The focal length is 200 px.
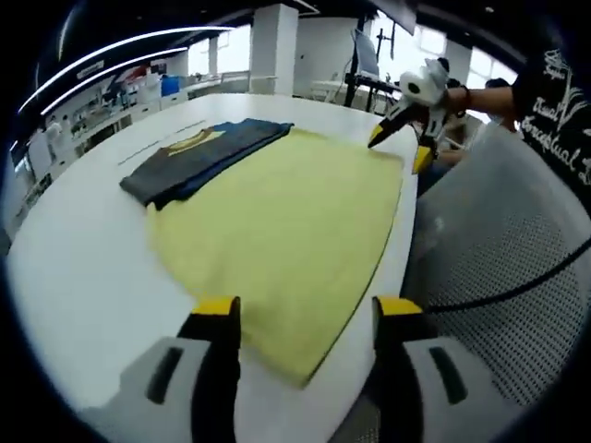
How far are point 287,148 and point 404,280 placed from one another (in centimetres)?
28.1

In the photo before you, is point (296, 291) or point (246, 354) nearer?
point (246, 354)

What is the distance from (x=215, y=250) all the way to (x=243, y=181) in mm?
115

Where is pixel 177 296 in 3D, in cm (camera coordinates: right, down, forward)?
(-10.6, 6.6, 12.9)

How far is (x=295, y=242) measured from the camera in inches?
7.19

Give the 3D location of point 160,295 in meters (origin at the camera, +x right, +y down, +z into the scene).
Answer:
(-0.125, 0.067, 0.126)

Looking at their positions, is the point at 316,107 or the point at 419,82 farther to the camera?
the point at 316,107

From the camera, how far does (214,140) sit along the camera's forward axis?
348 millimetres

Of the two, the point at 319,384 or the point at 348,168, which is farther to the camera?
the point at 348,168

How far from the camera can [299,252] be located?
17.4 cm

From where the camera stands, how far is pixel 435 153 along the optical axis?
0.257 m

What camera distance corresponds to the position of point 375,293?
0.149m

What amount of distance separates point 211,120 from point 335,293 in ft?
1.885

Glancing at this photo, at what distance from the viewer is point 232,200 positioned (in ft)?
0.721

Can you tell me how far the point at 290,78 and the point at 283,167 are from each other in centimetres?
476.0

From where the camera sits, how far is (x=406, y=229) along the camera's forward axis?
0.677ft

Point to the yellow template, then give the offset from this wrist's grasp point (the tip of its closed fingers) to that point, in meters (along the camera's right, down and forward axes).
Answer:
(286, 231), offset (-0.014, -0.038, 0.067)

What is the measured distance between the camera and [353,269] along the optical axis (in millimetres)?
165

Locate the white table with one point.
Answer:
(83,277)
